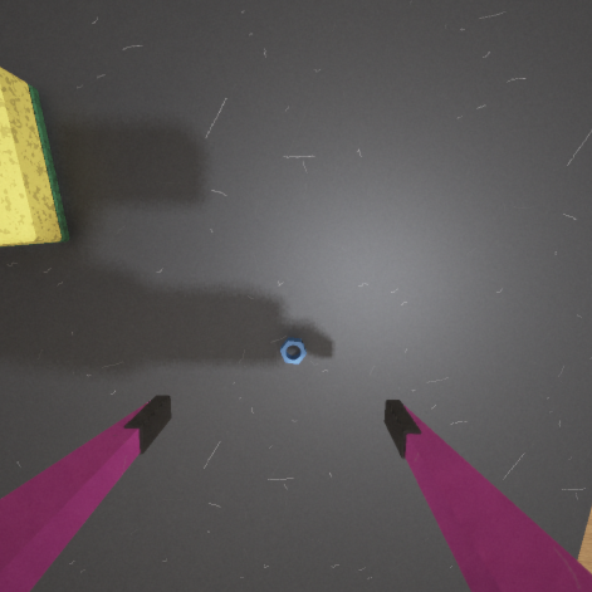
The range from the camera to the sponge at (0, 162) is 165mm.
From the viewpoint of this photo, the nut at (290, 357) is 211mm away.
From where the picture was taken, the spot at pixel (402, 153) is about 192mm away.
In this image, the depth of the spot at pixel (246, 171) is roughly 194mm.
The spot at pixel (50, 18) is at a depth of 178mm.
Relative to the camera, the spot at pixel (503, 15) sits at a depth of 178mm.
